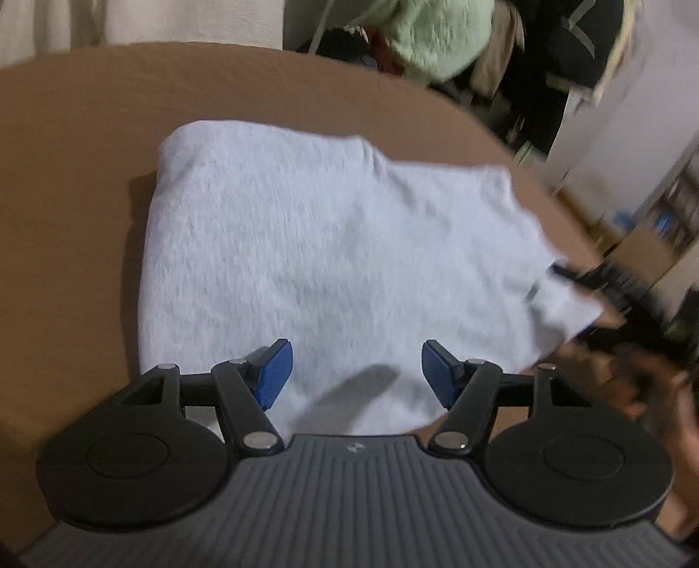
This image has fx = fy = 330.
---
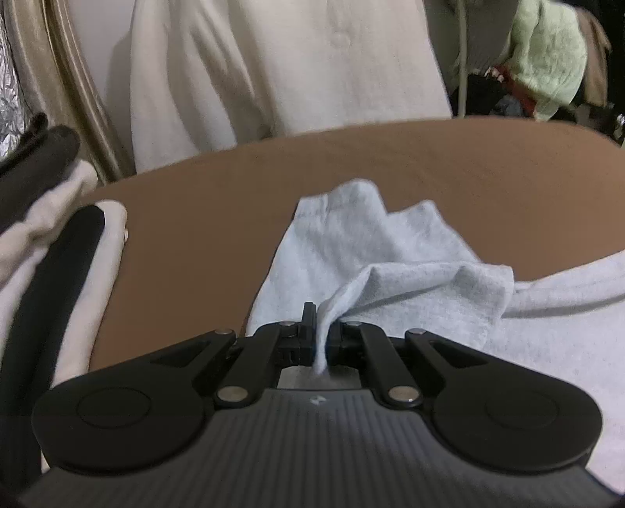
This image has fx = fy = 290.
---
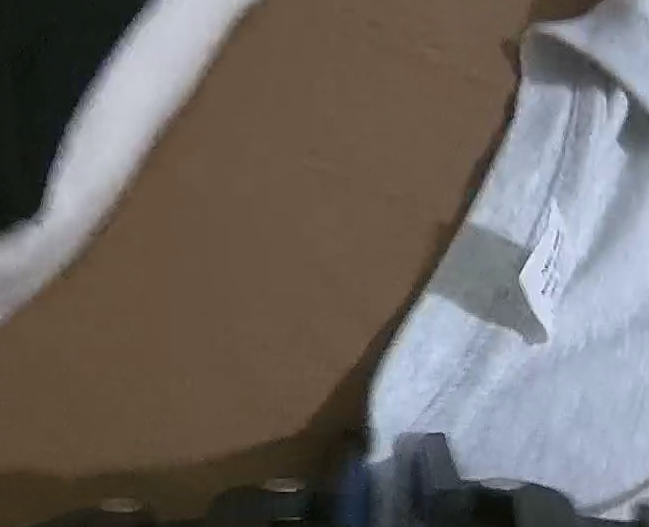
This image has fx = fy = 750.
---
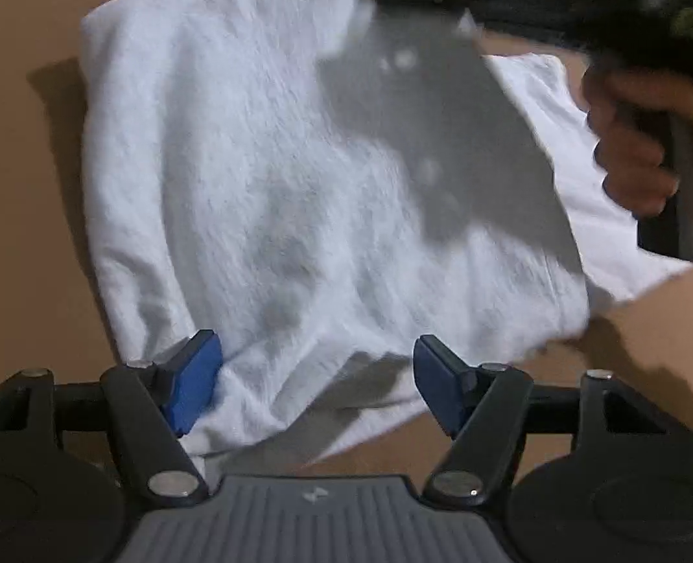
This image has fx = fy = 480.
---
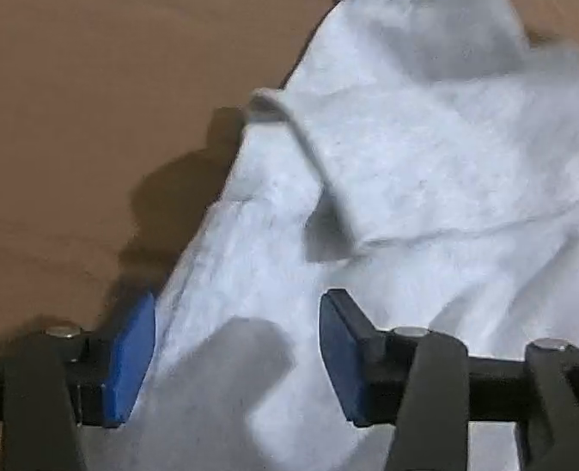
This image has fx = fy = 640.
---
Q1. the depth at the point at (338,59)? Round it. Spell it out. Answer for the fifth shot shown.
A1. Twenty-nine centimetres.

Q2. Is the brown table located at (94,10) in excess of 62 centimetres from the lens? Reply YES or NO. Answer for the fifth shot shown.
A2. NO.

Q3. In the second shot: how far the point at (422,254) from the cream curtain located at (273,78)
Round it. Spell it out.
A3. Forty-nine centimetres.

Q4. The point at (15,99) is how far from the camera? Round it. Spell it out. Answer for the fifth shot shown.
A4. Twenty-three centimetres.

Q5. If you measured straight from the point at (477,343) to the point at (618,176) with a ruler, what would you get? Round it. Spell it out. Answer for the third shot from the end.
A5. Seven centimetres.

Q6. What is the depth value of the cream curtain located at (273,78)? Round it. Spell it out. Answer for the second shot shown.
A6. Fifty-three centimetres.

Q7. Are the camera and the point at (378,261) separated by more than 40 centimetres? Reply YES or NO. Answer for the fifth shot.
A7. NO.

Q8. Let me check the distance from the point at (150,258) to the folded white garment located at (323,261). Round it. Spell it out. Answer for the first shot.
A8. Ten centimetres.

